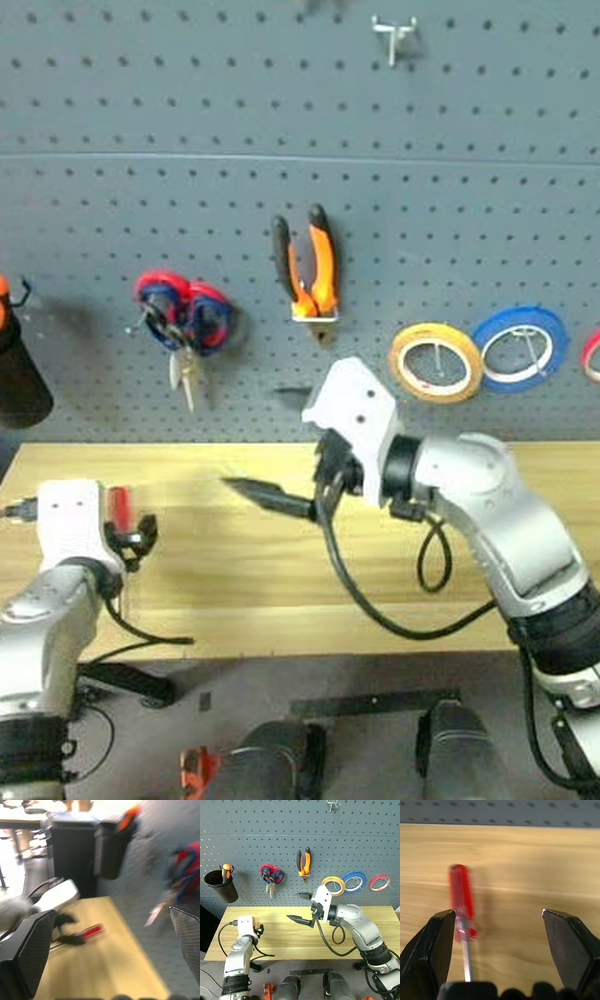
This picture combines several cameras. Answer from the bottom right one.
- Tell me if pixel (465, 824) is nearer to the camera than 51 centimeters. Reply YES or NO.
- YES
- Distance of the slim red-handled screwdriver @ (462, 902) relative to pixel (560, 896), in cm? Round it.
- Just about 11 centimeters.
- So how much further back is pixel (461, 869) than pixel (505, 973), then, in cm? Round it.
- Estimated 3 centimeters.
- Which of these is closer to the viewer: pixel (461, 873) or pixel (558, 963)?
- Going with pixel (558, 963).
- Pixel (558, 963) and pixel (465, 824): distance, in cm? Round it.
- ~23 centimeters
